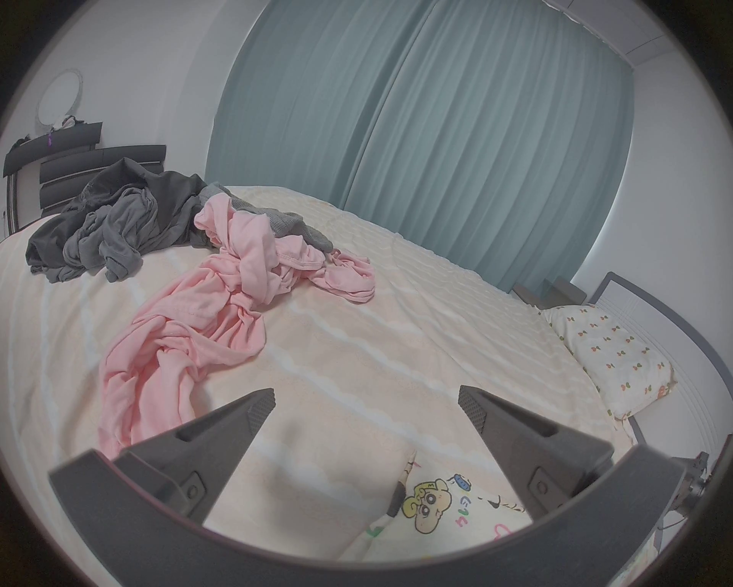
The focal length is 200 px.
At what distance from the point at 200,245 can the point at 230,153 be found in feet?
6.083

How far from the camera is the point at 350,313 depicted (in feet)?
0.961

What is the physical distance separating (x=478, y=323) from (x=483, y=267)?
91.3 cm

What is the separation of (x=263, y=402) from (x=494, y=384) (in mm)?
322

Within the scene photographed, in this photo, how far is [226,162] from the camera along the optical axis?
139.6 centimetres

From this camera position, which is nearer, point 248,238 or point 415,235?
point 248,238

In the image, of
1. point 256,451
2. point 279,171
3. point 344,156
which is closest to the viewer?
point 256,451

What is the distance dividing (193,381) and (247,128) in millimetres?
2030

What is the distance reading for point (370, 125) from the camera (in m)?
1.005

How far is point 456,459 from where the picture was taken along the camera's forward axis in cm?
14.5

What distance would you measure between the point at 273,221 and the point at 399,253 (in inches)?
18.92

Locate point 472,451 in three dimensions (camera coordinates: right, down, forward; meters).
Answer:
(0.112, 0.165, 0.156)

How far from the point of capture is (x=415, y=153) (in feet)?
3.334

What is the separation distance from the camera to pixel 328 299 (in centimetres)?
30.4

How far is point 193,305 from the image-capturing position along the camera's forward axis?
0.471ft

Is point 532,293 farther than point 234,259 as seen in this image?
Yes

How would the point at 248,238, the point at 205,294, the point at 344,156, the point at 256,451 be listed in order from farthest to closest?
the point at 344,156 → the point at 248,238 → the point at 205,294 → the point at 256,451

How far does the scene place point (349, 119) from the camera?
1.023 m

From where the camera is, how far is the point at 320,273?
12.58 inches

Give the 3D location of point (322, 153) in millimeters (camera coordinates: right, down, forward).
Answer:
(-287, -950, 1161)

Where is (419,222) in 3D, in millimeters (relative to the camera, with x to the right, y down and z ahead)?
(340, -440, 1175)

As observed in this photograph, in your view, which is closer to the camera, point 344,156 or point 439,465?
point 439,465

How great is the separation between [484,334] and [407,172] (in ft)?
3.517
